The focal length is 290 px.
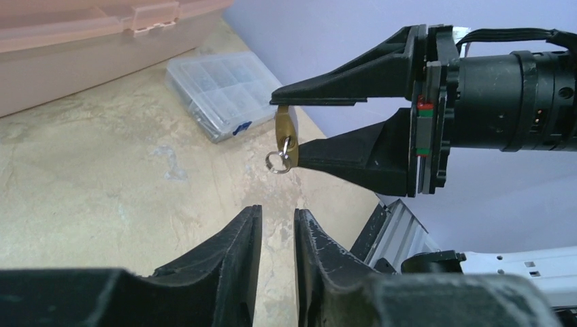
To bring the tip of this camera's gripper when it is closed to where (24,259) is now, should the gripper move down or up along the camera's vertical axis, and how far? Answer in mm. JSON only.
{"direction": "down", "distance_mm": 54}

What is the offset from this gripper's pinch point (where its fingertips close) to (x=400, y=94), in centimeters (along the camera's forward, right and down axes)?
(0.5, 6.4, -6.2)

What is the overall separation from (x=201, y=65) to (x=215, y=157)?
15.1 cm

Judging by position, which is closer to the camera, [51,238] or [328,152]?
[328,152]

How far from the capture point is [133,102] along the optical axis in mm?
391

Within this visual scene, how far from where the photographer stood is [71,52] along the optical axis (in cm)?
27.6

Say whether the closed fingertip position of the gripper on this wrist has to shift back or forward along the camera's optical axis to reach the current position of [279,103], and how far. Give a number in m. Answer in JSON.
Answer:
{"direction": "forward", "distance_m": 0.030}

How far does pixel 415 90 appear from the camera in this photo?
0.533ft

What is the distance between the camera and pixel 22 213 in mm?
256

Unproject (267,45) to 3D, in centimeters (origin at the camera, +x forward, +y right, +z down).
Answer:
(69.4, -6.2, -28.5)

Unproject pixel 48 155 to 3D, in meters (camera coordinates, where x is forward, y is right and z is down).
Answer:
(0.294, -0.249, -0.011)

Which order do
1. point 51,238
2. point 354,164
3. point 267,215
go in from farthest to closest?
point 267,215 > point 51,238 > point 354,164

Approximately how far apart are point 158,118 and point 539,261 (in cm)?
48.8

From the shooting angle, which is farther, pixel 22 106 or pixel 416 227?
pixel 416 227

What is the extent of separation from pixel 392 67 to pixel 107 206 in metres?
0.302

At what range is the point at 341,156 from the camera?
19.2cm

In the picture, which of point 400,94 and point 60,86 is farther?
point 60,86

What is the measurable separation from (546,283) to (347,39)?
19.87 inches

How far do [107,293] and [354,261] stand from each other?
6.3 cm

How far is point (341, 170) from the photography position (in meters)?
0.188

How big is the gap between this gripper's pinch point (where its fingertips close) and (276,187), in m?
0.317

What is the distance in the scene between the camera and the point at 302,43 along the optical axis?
25.49 inches

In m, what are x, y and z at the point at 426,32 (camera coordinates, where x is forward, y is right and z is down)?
(0.193, 0.089, -0.089)

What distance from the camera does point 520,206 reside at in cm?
54.5

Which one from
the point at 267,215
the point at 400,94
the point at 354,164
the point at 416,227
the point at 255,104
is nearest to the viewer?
the point at 400,94

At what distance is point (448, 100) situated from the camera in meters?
0.154

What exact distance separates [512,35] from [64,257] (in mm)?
376
